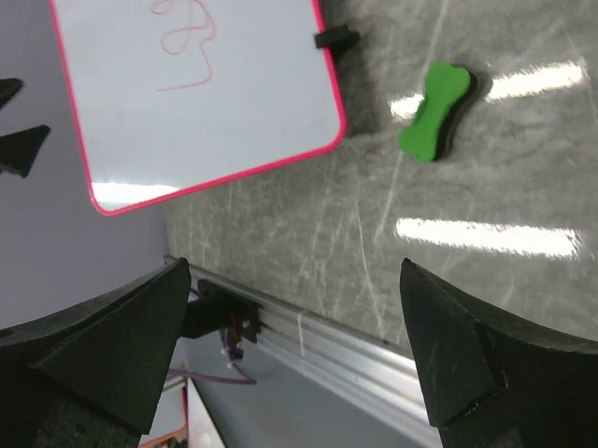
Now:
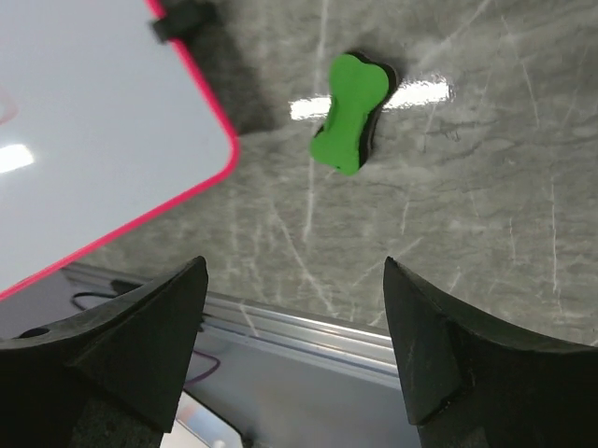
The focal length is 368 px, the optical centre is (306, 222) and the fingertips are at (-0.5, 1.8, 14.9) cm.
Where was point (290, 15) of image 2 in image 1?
[409, 42]
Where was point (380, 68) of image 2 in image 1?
[465, 70]
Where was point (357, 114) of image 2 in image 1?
[441, 106]
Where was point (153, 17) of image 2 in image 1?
[317, 31]
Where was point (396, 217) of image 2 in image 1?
[461, 218]
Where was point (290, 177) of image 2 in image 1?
[377, 176]
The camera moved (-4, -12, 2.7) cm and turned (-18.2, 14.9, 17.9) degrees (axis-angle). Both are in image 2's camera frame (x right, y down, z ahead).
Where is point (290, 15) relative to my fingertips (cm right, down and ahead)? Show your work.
Same point in image 1: (409, 42)
Lens distortion: small
Corrected for the turn = (409, 42) rotated by (18.2, -14.9, -17.9) degrees = (230, -144)
Parallax in y = -144 − 15 = -159 px
Pixels from centre = -144 − 222 = -366 px
Depth = (focal length × move down − pixels from centre × move ahead) ÷ parallax = (368 × (-12) − (-366) × 2.7) ÷ (-159) = (-4416 − (-988.2)) ÷ (-159) = -3427.8 ÷ (-159) = 21.6 cm
Right of the camera ≈ -1.0 cm
Down from the camera ≈ -12.3 cm
From the fingertips = (right, down, depth) − fingertips = (-1.0, -12.3, 21.6) − (-0.5, 1.8, 14.9) = (-0.5, -14.1, 6.7) cm
Would the fingertips close on that exact spot? no
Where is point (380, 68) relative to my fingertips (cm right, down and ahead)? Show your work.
Same point in image 1: (465, 70)
Lens distortion: small
Corrected for the turn = (465, 70) rotated by (18.2, -14.9, -17.9) degrees = (303, -112)
Parallax in y = -112 − 68 = -180 px
Pixels from centre = -112 − 222 = -334 px
Depth = (focal length × move down − pixels from centre × move ahead) ÷ parallax = (368 × (-12) − (-334) × 2.7) ÷ (-180) = (-4416 − (-901.8)) ÷ (-180) = -3514.2 ÷ (-180) = 19.5 cm
Right of the camera = (x − centre x) × depth ÷ focal length = (380 − 306) × 19.5 ÷ 368 = 3.9 cm
Down from the camera = (y − centre y) × depth ÷ focal length = (68 − 222) × 19.5 ÷ 368 = -8.2 cm
From the fingertips = (right, down, depth) − fingertips = (3.9, -8.2, 19.5) − (-0.5, 1.8, 14.9) = (4.4, -10.0, 4.6) cm
Would the fingertips close on that exact spot? no
